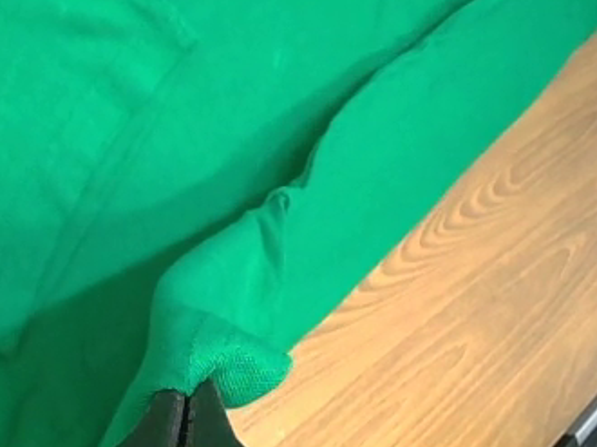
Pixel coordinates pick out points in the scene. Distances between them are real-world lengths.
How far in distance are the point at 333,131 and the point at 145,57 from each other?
110 mm

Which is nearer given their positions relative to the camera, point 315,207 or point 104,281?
point 104,281

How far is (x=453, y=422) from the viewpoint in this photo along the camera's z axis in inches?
17.37

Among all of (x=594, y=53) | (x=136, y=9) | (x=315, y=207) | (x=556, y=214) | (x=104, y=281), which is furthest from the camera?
(x=594, y=53)

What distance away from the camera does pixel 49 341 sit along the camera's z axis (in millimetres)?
267

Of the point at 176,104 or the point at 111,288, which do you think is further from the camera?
the point at 176,104

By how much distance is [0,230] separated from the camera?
25.6 centimetres

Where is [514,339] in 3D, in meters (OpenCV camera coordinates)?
(0.147, 0.080, 0.497)

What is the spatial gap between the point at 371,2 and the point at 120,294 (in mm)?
234

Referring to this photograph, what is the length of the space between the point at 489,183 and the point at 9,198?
1.090ft

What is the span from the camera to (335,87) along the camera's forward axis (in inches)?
15.64

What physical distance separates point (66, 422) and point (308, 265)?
144 millimetres

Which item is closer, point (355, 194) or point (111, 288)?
point (111, 288)

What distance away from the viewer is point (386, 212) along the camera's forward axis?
408mm

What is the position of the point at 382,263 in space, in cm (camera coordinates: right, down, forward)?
(4.7, 2.3, 41.2)

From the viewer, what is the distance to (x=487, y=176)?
1.619 ft

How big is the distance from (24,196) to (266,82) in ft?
0.48

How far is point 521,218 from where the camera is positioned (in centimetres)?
51.7

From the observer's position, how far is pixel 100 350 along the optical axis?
282mm

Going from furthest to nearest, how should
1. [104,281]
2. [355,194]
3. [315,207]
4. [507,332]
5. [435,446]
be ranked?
[507,332], [435,446], [355,194], [315,207], [104,281]

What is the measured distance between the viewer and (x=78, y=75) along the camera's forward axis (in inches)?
11.34

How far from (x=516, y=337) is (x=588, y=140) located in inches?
7.46

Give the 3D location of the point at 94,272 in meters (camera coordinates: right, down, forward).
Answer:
(-0.084, 0.020, 0.285)
